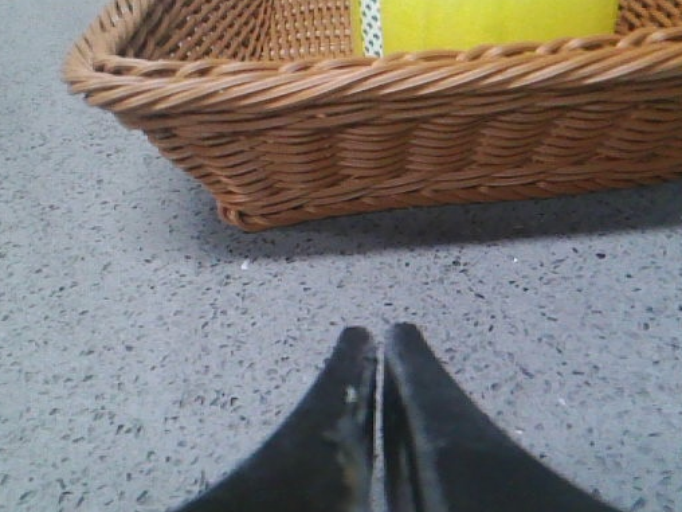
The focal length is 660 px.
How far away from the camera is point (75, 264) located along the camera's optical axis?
0.232m

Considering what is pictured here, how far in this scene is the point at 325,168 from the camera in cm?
20.7

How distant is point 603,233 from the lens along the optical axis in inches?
8.54

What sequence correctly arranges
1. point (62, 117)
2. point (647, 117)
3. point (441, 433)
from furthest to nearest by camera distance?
point (62, 117) → point (647, 117) → point (441, 433)

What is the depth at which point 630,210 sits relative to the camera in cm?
22.5

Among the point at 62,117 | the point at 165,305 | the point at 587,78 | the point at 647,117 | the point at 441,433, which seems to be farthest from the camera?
the point at 62,117

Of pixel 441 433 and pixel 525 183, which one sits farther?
pixel 525 183

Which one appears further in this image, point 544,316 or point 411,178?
point 411,178

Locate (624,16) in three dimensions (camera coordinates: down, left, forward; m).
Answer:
(-0.112, -0.133, 0.301)

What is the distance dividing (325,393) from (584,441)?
0.309 ft

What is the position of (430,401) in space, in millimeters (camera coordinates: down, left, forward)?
(18, -11, 85)

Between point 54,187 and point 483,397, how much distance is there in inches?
7.67

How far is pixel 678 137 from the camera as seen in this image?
0.203 m

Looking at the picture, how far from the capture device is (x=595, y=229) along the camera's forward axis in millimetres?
218

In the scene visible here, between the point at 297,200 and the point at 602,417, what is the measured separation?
4.53 inches

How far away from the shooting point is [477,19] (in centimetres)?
22.7

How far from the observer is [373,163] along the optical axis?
20.5cm

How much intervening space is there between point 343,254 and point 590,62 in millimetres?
97

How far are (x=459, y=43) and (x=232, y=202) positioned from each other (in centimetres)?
9.9

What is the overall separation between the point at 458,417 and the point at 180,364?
12.4cm

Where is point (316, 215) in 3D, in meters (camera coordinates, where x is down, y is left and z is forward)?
(-0.014, 0.009, 0.232)

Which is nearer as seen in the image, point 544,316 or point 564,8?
point 544,316

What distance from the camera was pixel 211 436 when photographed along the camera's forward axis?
17.0 centimetres
